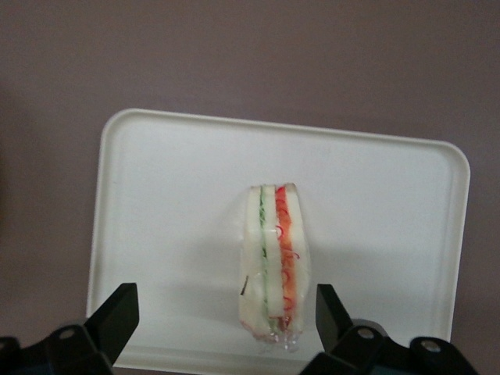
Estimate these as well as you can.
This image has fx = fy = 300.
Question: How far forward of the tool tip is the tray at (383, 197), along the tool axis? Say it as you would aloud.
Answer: Sixteen centimetres.

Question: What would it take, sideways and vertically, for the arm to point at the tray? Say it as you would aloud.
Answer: Right by fifteen centimetres, up by two centimetres.

